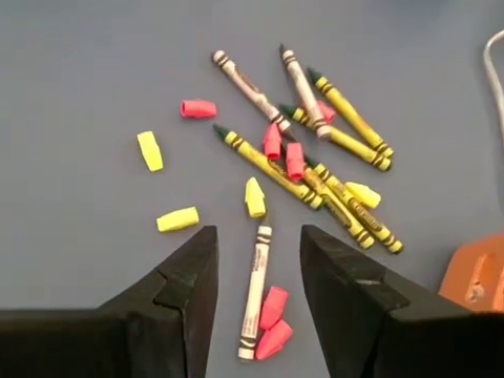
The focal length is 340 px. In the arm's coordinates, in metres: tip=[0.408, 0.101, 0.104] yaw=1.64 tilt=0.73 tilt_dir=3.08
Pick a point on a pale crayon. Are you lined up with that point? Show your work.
Pale crayon: pixel (255, 289)
Spot straight below the gripper: (227, 281)
Offset right in the picture ~ 0.017 m
Offset up in the picture ~ -0.005 m
Picture right, in the arm's axes = (cos(yaw), sin(yaw)) = (cos(1.64), sin(1.64)) = (-0.069, 0.998)
Picture up, in the arm's axes = (-sin(yaw), cos(yaw)) = (-0.998, -0.069)
Move = offset right * picture right + offset up * picture up = 0.017 * (-0.069, 0.998) + (-0.005) * (-0.998, -0.069) = (0.004, 0.017) m
New position = tip + move = (0.408, 0.101) + (0.004, 0.017) = (0.412, 0.118) m
Length of the move = sqrt(0.004**2 + 0.017**2) = 0.017 m
Lined up (within 0.02 m)? 0.017 < 0.02, so yes
